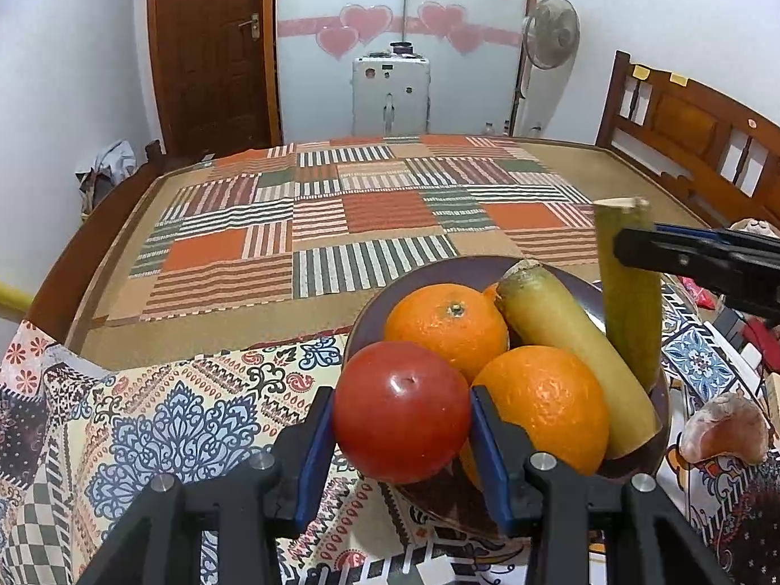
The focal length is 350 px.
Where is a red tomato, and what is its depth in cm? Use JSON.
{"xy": [402, 412], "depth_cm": 9.4}
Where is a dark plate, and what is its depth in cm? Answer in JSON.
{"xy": [367, 313], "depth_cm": 20.8}
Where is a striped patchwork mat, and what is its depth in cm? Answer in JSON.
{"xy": [348, 214], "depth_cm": 71.2}
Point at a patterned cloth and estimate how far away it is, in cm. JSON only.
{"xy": [150, 429], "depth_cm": 16.4}
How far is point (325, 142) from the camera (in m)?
1.068
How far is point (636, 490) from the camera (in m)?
0.060
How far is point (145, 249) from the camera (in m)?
0.616
